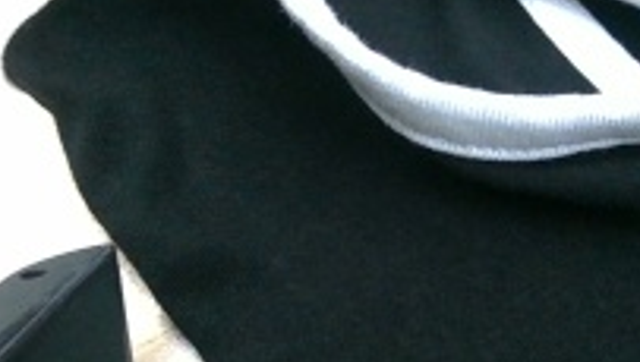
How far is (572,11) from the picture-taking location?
0.334 ft

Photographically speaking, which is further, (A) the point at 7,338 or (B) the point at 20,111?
(B) the point at 20,111

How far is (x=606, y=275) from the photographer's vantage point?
8.8cm

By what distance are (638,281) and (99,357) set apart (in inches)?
2.69

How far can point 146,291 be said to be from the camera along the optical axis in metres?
0.097

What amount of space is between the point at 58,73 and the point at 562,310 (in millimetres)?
85

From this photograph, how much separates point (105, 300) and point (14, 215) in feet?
0.151

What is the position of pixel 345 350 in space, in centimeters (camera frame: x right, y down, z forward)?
(0.3, 2.2, 8.7)

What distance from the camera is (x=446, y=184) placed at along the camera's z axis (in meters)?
0.099

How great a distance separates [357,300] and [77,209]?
4.5cm

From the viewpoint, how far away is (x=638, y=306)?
0.279 ft

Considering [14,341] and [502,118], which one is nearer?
[14,341]

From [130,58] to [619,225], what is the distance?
7.9 centimetres

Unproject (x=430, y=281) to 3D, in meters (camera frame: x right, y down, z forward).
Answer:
(0.015, 0.014, 0.092)

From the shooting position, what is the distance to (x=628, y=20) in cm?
10.0

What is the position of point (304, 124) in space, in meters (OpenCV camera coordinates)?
(-0.002, -0.009, 0.107)

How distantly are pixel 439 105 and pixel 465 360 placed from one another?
3.3cm

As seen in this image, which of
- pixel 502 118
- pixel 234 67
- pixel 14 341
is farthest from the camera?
pixel 234 67

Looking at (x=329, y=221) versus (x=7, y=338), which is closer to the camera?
(x=7, y=338)

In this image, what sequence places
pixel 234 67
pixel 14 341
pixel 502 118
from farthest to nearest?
pixel 234 67, pixel 502 118, pixel 14 341

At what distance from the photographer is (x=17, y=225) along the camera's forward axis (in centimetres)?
11.7

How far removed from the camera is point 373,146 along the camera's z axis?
103 mm

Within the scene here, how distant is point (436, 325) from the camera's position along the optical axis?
3.47 inches
